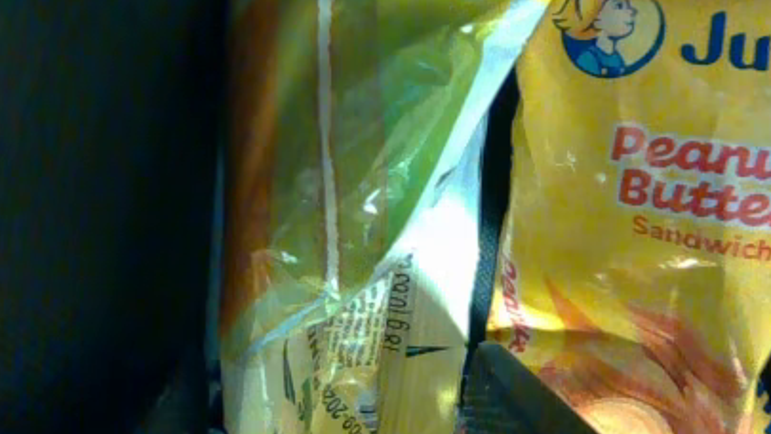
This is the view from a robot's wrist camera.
Query: Placing a thin print of this photo face up on a lightbox and looking down, which side would the yellow packet near (722, 71) appear on: right or left?
Result: right
Query: Suppose two grippers wait at opposite side edges of the image. Which one, right or left, has the longer reach to the yellow packet near (722, 71)?
Result: left
